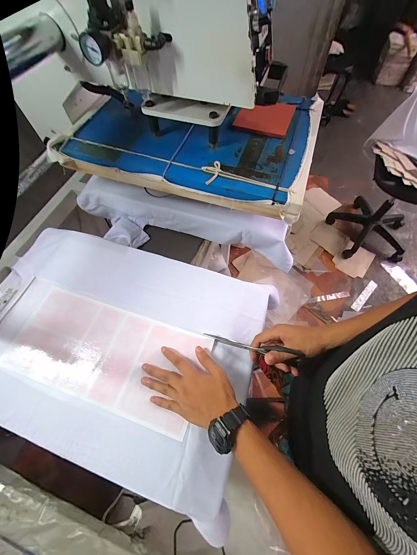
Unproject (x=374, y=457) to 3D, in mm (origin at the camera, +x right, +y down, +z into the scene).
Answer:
(165, 180, 225)

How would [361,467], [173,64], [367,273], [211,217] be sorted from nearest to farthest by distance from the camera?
1. [361,467]
2. [173,64]
3. [211,217]
4. [367,273]

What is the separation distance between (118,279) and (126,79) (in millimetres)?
414

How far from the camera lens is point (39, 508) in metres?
0.437

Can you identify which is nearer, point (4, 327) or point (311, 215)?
point (4, 327)

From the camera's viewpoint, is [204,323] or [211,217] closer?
[204,323]

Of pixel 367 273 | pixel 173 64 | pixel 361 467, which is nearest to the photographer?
pixel 361 467

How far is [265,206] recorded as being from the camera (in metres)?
0.475

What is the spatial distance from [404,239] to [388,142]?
2.440 feet

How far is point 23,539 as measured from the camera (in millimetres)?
417

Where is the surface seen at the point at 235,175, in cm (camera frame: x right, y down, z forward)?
(5.8, -21.8, 48.4)

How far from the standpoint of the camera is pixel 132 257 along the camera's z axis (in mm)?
543

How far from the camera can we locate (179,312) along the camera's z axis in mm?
478

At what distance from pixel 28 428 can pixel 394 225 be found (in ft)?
7.141

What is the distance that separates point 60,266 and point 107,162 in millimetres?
269

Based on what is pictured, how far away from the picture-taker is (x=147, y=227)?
2.249 feet

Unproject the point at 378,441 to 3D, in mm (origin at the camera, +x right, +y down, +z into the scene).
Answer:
(172, 166, 228)

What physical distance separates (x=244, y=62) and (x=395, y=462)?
57.3 centimetres

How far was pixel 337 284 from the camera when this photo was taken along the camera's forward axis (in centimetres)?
146.0

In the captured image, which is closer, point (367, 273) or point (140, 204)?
point (140, 204)

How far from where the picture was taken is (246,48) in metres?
0.370

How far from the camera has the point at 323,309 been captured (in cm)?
137.2

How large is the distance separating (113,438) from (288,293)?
1.224 m
